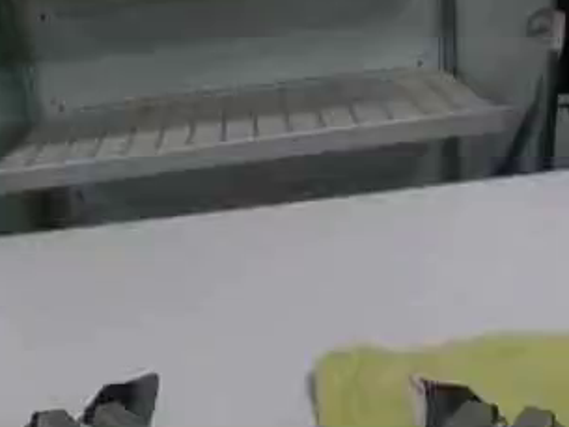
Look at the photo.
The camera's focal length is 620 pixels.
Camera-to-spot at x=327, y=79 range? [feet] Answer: 4.5 feet
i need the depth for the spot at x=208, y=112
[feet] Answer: 4.0 feet
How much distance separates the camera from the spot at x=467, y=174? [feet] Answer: 4.9 feet
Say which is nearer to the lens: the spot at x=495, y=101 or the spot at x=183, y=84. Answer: The spot at x=495, y=101
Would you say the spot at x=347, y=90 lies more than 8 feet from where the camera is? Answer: No
